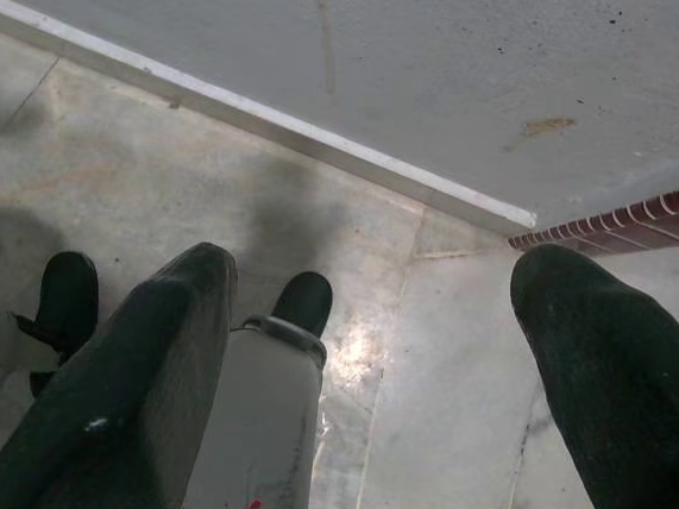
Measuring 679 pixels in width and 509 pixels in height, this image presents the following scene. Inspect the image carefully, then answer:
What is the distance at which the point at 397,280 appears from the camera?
25.01 inches

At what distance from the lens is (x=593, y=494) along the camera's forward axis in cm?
7.5

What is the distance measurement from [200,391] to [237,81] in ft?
1.539

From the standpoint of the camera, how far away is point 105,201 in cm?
62.8

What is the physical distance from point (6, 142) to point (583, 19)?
0.696 meters

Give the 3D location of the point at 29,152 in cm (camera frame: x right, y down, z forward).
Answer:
(-41.9, -13.7, 62.8)

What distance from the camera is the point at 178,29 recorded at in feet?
1.378

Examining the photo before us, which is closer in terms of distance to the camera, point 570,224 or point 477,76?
point 477,76

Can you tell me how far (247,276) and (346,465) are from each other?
0.278 meters

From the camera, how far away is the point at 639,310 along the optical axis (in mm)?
71

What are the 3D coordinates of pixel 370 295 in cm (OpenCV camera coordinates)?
(4.0, 5.4, 63.3)

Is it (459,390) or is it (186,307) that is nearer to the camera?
(186,307)

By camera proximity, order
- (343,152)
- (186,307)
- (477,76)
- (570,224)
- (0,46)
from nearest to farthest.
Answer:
(186,307) → (477,76) → (570,224) → (343,152) → (0,46)

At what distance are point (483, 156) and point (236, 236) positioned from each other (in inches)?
13.38

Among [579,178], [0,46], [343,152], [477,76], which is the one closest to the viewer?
[477,76]

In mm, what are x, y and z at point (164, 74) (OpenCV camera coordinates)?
(-201, -207, 536)

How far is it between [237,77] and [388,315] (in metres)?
0.347

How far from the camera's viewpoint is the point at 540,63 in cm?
27.6

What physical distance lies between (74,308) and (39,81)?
314mm

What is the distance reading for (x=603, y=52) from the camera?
0.807ft

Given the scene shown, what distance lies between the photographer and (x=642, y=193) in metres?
0.367

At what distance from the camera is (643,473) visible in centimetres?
6.3

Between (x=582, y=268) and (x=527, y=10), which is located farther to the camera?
(x=527, y=10)
